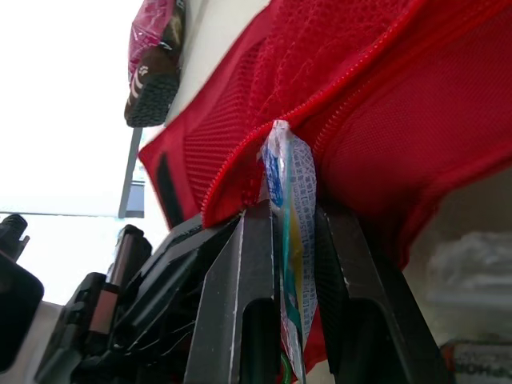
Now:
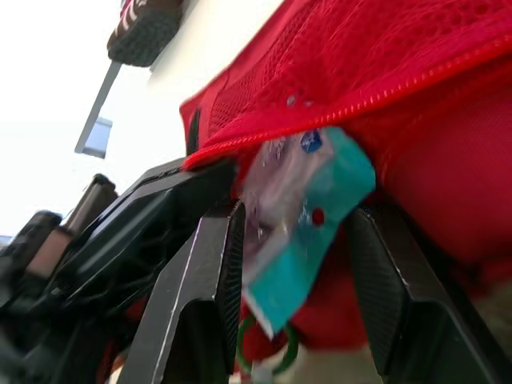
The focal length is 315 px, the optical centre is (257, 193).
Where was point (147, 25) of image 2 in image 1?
[153, 88]
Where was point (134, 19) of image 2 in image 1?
[140, 87]
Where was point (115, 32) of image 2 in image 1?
[128, 102]
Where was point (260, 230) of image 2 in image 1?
moved
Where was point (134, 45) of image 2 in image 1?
[145, 108]
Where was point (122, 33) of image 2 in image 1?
[134, 101]
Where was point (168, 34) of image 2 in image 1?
[172, 91]
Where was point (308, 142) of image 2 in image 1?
moved
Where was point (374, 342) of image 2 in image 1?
on the gripper
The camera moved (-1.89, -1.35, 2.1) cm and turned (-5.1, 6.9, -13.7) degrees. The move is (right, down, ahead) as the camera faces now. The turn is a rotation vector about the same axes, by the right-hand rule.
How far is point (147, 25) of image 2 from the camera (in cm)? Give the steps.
Match in image 1: (153, 88)
Lens distortion: small
Corrected for the turn = (153, 88) rotated by (5.1, -6.9, 13.7) degrees = (139, 22)
Parallax in x = 139 - 147 = -8 px, too small to triangulate
Depth by eye: about 40.7 cm
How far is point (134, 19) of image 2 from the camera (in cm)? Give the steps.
Match in image 1: (140, 87)
Lens distortion: small
Corrected for the turn = (140, 87) rotated by (5.1, -6.9, 13.7) degrees = (125, 16)
Parallax in x = 125 - 134 = -9 px, too small to triangulate
Depth by eye: about 40.7 cm
